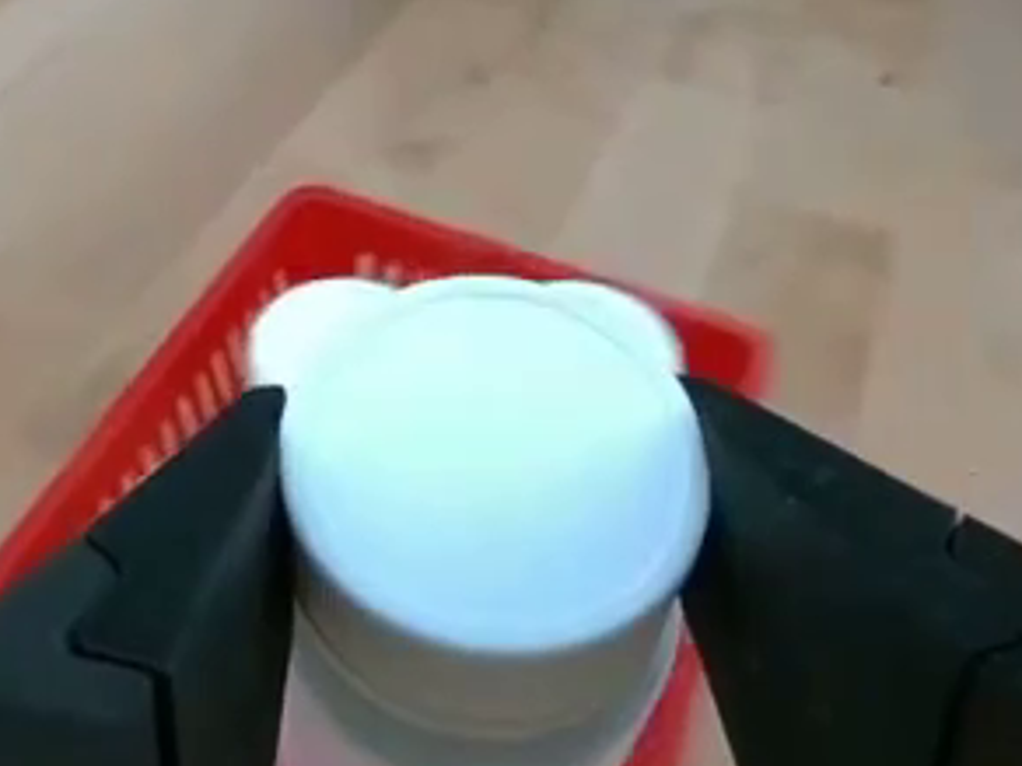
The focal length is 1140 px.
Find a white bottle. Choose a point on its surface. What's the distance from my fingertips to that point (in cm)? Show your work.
Where the fingertips would meet: at (468, 421), depth ≈ 11.0 cm
White bottle: at (498, 487), depth ≈ 8.9 cm
Forward = object depth - fingertip depth = 8.9 - 11.0 = -2.1 cm
Right of the fingertips ≈ 0.0 cm
Down from the fingertips ≈ 0.2 cm
Distance = √(forward² + right² + down²) = √((-2.1)² + 0.0² + 0.2²) = 2.1 cm
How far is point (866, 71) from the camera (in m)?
0.430
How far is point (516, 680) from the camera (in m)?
0.083
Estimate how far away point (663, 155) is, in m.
0.383
